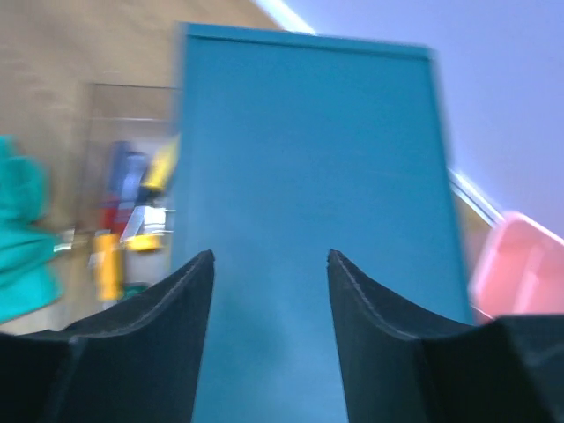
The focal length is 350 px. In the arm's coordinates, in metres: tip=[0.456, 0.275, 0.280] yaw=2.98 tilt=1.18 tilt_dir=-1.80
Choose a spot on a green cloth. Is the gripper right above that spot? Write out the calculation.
Green cloth: pixel (30, 285)
Spot straight below the gripper: (253, 283)
Gap right in the image ≈ -0.218 m
Gap up in the image ≈ 0.012 m
Image right, in the arm's axes = (cos(yaw), sin(yaw)) = (cos(2.98), sin(2.98)) = (-0.987, 0.161)
Image up, in the arm's axes = (-sin(yaw), cos(yaw)) = (-0.161, -0.987)
Move = gap right × image right + gap up × image up = -0.218 × (-0.987, 0.161) + 0.012 × (-0.161, -0.987) = (0.213, -0.047) m
Goal = tip + move = (0.456, 0.275) + (0.213, -0.047) = (0.669, 0.228) m
Distance to move = √(0.213² + (-0.047)²) = 0.218 m
Lined up (within 0.02 m)? 0.218 ≥ 0.02, so no
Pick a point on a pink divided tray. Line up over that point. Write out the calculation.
Pink divided tray: pixel (517, 279)
Spot straight below the gripper: (253, 283)
Gap right in the image ≈ 0.344 m
Gap up in the image ≈ 0.021 m
Image right, in the arm's axes = (cos(yaw), sin(yaw)) = (cos(2.98), sin(2.98)) = (-0.987, 0.161)
Image up, in the arm's axes = (-sin(yaw), cos(yaw)) = (-0.161, -0.987)
Move = gap right × image right + gap up × image up = 0.344 × (-0.987, 0.161) + 0.021 × (-0.161, -0.987) = (-0.343, 0.035) m
Goal = tip + move = (0.456, 0.275) + (-0.343, 0.035) = (0.113, 0.310) m
Distance to move = √((-0.343)² + 0.035²) = 0.345 m
Lined up to begin with (within 0.02 m)? 0.345 ≥ 0.02, so no
